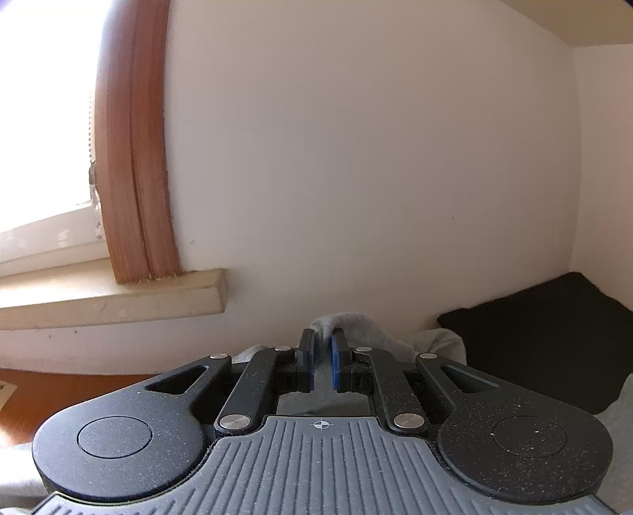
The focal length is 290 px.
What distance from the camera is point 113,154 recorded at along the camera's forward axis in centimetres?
19.3

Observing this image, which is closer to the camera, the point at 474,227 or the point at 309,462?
the point at 309,462

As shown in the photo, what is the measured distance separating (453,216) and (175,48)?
0.33 m

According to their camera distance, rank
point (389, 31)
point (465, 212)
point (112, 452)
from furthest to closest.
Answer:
point (465, 212)
point (389, 31)
point (112, 452)

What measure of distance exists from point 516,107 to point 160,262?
0.46m

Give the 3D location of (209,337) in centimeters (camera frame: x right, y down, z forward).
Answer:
(-11.6, 6.3, 28.1)

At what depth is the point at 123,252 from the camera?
22.7cm

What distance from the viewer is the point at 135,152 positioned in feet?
0.66

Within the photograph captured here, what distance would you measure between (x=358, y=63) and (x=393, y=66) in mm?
38

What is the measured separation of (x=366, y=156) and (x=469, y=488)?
26.9cm

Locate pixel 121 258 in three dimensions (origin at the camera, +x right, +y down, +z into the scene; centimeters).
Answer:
(-18.8, -1.6, 22.8)

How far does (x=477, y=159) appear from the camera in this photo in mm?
288

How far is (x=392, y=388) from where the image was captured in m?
0.07

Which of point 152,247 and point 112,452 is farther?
point 152,247

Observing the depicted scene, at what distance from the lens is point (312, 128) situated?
239mm

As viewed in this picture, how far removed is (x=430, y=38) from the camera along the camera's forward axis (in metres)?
0.23

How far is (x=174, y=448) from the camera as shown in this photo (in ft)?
0.15
